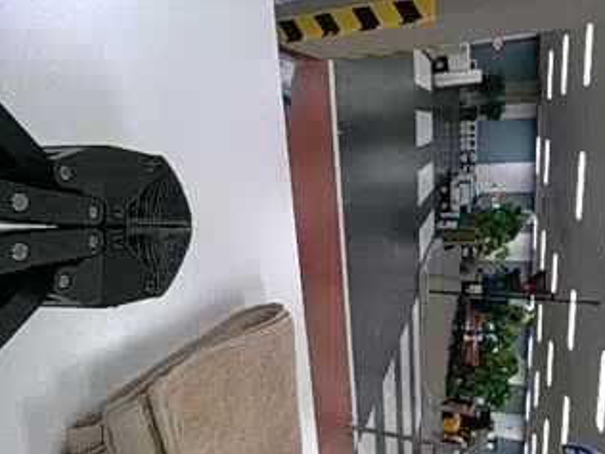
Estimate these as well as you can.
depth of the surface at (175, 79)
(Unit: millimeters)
~304 millimeters
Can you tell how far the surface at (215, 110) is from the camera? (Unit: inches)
~13.6 inches
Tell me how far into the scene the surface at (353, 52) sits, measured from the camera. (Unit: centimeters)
~243.5 centimeters
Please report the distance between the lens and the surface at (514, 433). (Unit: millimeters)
~11517 millimeters
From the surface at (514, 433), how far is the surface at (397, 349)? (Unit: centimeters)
~931.4 centimeters
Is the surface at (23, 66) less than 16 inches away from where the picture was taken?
yes
